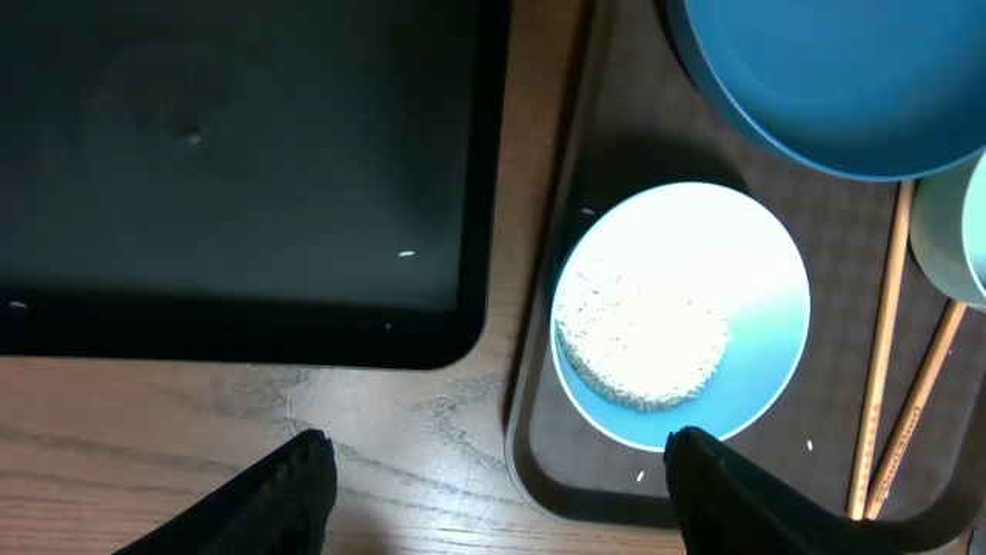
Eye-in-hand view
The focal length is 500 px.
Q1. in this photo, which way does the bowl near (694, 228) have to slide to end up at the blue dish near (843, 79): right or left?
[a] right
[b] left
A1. a

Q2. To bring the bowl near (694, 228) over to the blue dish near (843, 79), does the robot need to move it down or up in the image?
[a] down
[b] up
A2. b

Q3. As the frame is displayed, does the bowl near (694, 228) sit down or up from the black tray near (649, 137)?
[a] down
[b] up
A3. a

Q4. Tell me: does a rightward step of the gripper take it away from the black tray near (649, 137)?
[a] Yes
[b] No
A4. b

